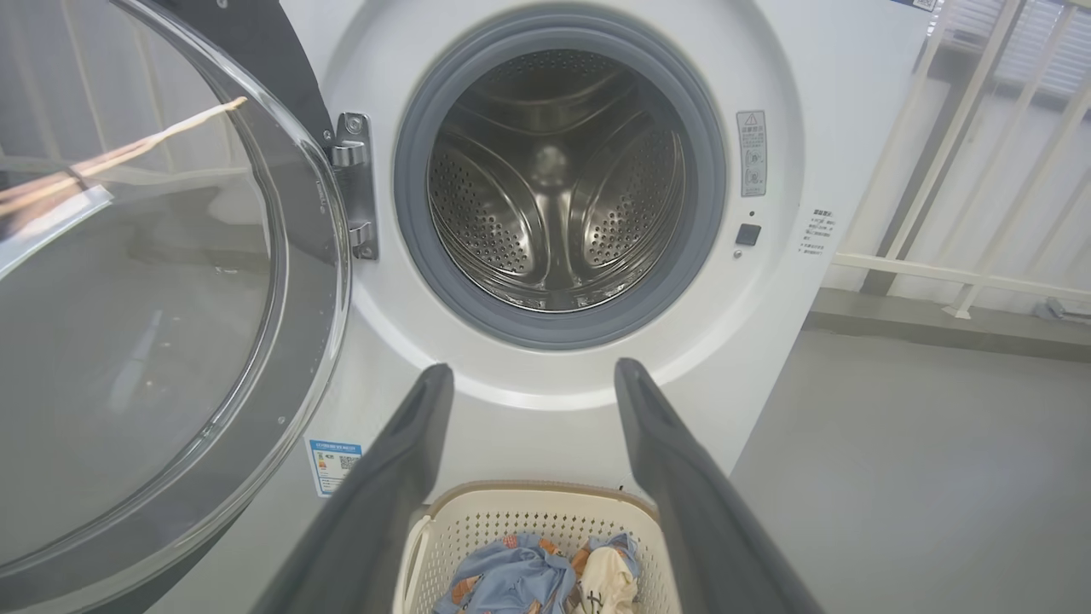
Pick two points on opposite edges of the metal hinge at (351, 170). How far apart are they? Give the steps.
Physical span: about 13.8 cm
Edges: (346, 112), (360, 257)
Span in the image = sqrt((360 - 346)^2 + (257 - 112)^2) = 146 px
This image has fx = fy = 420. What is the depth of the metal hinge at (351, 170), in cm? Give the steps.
Distance = focal length * physical span / span in the image = 420 * 13.8 / 146 = 39.7 cm
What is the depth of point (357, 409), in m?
0.52
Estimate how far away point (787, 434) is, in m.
0.92
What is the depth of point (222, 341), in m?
0.28
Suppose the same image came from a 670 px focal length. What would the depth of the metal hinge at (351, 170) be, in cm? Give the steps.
Distance = focal length * physical span / span in the image = 670 * 13.8 / 146 = 63.3 cm
